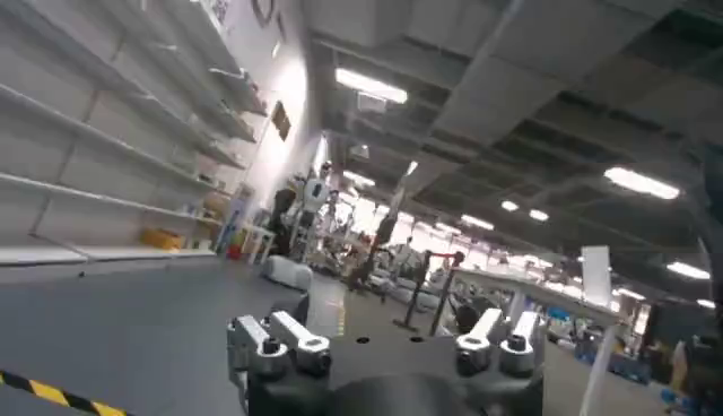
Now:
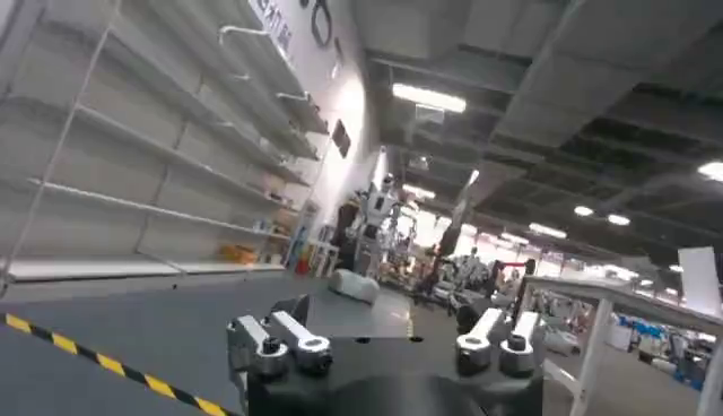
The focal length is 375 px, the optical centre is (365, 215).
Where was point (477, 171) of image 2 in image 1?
[415, 162]
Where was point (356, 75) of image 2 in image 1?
[298, 56]
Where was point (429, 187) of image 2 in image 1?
[370, 174]
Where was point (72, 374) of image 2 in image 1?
out of view
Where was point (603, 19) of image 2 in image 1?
[535, 28]
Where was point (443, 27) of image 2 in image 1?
[388, 17]
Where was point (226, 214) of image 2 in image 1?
[147, 195]
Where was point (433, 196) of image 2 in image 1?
[373, 183]
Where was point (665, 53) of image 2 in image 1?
[585, 66]
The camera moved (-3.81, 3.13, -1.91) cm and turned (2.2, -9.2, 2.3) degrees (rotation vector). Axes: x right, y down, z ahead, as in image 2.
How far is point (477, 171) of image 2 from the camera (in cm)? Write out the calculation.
Match in image 1: (415, 162)
Lens distortion: small
Without the rotation = (415, 162) rotated by (-2.2, 9.2, -2.3) degrees = (476, 172)
Disparity in x = 476 − 477 = -1 px, too small to triangulate
Depth by eye ≈ 836.4 cm
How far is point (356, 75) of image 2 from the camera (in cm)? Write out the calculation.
Match in image 1: (298, 56)
Lens distortion: small
Without the rotation = (298, 56) rotated by (-2.2, 9.2, -2.3) degrees = (354, 77)
Disparity in x = 354 − 356 = -2 px, too small to triangulate
Depth by eye ≈ 587.9 cm
